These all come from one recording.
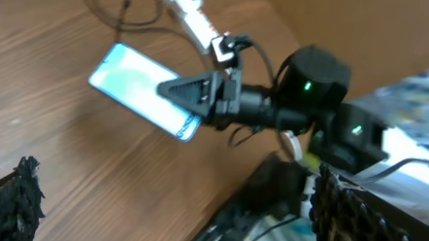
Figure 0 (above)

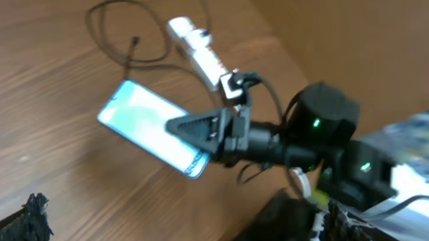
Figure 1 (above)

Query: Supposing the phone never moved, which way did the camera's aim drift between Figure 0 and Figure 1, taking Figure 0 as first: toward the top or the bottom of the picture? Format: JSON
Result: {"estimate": "the top"}
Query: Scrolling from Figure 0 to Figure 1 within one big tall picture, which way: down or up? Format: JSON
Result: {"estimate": "up"}
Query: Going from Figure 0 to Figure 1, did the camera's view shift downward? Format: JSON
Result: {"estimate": "no"}
